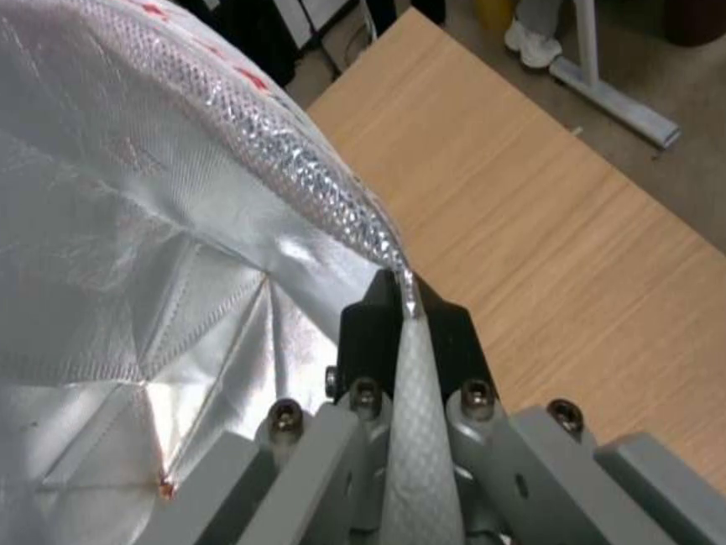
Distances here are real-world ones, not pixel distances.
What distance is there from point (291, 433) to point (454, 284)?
320mm

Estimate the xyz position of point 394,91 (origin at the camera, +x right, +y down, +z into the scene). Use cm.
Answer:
(4.7, -19.8, 59.7)

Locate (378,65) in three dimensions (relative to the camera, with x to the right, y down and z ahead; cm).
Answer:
(2.5, -24.9, 65.8)

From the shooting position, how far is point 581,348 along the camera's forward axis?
305 mm

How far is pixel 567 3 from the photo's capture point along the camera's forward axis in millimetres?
1645

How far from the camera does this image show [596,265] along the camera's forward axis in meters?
0.33

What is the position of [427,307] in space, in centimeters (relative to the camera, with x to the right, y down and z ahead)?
(2.0, 0.8, 12.3)

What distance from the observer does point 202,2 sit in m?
2.32

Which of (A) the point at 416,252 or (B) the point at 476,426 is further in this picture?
(A) the point at 416,252

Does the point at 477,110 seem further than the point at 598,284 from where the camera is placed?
Yes

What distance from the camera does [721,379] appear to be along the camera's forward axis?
25.3cm

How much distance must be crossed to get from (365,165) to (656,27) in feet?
4.57

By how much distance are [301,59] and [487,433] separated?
2.90 m

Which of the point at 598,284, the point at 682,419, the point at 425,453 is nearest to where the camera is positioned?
the point at 425,453

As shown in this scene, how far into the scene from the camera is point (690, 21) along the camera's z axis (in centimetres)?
121.6

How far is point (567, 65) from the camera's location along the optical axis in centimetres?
144.3

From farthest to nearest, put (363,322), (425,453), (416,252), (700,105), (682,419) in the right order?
(700,105) → (416,252) → (682,419) → (363,322) → (425,453)

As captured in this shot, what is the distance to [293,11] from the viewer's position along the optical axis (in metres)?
2.57

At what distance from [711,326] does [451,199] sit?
23.8cm

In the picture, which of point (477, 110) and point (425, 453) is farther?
point (477, 110)

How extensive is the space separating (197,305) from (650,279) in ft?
1.03

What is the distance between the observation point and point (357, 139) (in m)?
0.59

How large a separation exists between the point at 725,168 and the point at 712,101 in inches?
7.95
